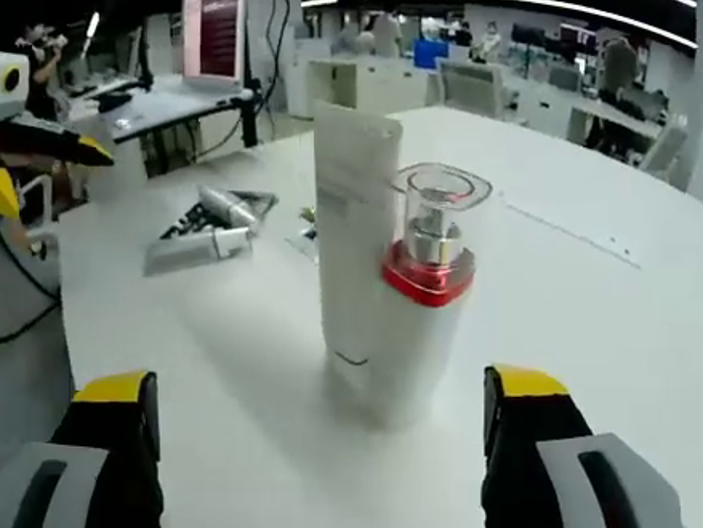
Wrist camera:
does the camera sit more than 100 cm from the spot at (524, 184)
No.
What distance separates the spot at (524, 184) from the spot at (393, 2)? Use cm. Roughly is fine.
587 cm.
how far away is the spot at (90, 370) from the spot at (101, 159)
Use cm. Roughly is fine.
21 cm.
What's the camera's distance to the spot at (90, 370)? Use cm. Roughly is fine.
22 cm.
